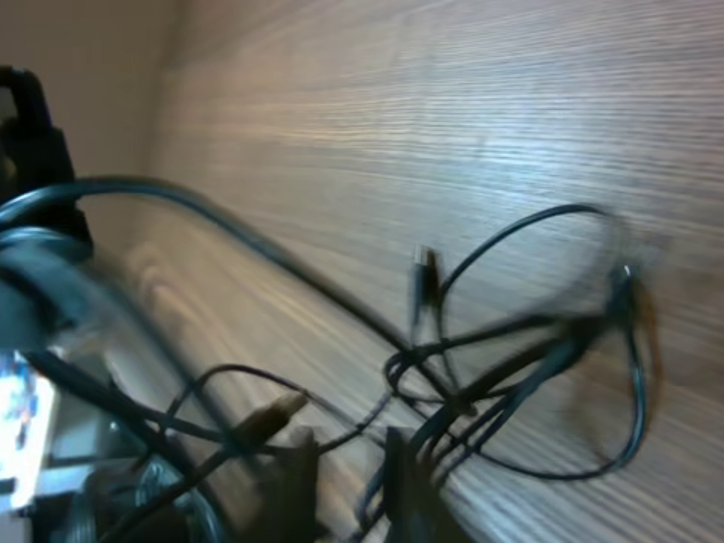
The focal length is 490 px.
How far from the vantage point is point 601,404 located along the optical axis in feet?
0.714

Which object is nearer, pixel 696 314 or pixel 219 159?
pixel 696 314

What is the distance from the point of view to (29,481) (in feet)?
6.068

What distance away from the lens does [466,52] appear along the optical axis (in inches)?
12.08

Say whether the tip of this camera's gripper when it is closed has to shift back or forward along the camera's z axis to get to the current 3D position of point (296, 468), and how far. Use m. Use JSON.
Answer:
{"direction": "back", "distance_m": 0.021}

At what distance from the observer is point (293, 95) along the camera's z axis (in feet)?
1.537

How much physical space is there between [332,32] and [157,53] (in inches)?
20.54

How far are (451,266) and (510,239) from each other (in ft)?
0.137

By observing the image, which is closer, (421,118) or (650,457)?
(650,457)

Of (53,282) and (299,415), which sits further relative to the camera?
(299,415)

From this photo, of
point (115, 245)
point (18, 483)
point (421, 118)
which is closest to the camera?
point (421, 118)

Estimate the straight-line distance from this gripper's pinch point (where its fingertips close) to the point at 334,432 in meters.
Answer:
0.275

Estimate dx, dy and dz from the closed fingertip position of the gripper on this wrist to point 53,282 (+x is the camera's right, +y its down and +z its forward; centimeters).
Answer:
(-6.2, -3.2, 0.4)

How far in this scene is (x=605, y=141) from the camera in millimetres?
232

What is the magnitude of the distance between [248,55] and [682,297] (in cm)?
52.1

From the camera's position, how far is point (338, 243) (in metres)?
0.382

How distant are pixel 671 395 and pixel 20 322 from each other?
0.727 feet

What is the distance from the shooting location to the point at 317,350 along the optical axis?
1.262 ft

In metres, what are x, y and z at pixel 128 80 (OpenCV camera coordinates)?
(-0.384, -0.315, 0.798)

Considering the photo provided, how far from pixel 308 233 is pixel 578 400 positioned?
0.256 meters

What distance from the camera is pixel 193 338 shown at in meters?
0.575

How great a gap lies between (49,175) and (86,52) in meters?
0.734

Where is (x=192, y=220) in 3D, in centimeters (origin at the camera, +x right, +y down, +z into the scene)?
(-21.9, -6.5, 63.0)

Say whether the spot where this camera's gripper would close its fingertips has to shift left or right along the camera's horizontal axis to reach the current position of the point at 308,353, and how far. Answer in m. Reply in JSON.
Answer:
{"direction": "left", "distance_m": 0.042}

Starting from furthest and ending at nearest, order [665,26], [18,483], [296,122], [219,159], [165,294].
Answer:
[18,483] > [165,294] > [219,159] > [296,122] > [665,26]

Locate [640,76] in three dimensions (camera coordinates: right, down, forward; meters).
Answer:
(0.128, -0.090, 0.223)

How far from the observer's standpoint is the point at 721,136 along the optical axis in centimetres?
19.6
